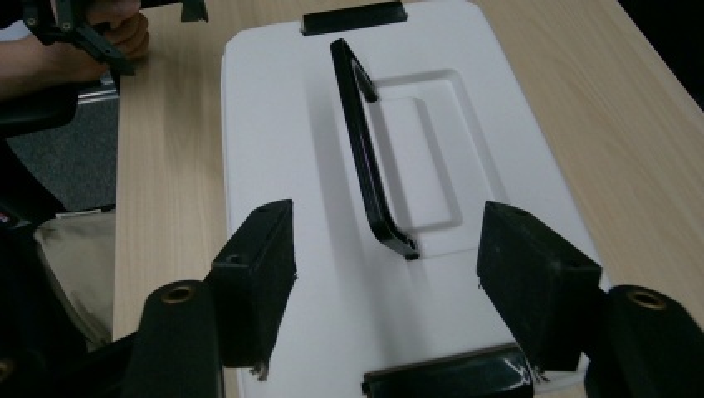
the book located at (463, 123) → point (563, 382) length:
not in frame
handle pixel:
(366, 158)
